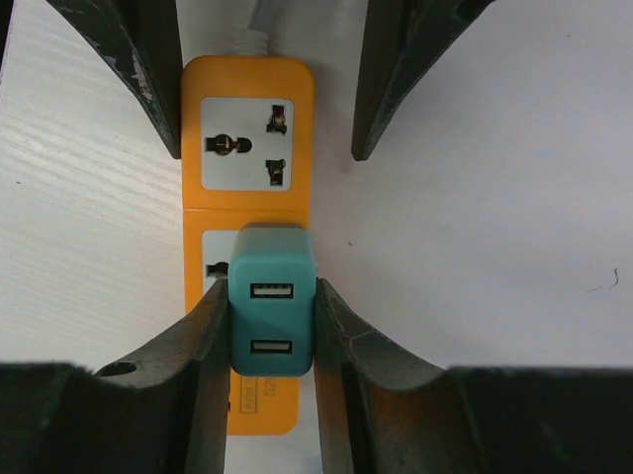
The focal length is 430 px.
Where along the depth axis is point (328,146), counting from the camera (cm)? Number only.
19.5
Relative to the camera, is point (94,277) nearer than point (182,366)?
no
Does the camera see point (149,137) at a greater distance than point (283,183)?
yes
